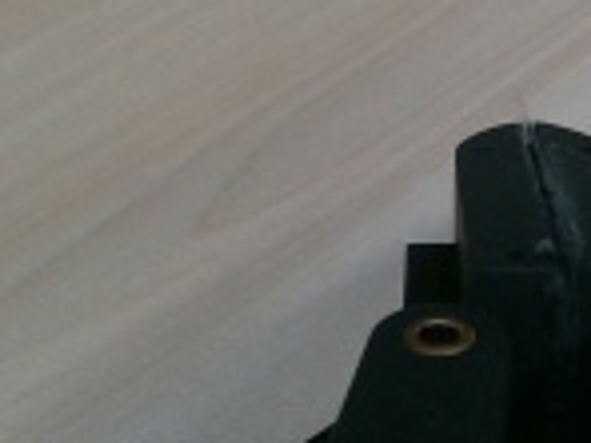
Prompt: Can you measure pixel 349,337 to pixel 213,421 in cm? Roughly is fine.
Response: 3 centimeters

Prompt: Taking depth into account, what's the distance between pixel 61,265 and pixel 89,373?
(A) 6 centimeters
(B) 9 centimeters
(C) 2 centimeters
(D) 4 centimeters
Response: C

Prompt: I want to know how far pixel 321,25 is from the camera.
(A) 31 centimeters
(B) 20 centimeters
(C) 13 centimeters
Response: B

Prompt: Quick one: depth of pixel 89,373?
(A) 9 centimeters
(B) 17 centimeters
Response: B

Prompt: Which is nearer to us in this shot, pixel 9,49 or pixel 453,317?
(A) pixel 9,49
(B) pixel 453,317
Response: B

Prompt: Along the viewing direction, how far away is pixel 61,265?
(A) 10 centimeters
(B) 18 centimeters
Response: B

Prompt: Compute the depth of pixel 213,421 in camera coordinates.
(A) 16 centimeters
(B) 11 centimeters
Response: A

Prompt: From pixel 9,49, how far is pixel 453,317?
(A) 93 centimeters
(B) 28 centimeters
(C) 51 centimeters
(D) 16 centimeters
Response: D

